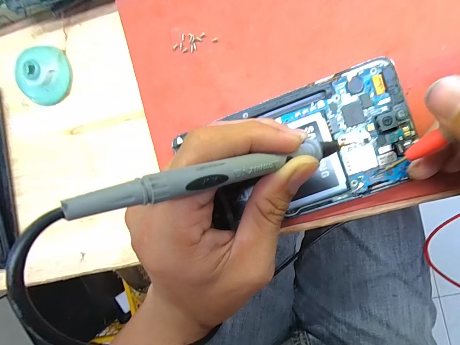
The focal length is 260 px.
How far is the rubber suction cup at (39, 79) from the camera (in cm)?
19.0
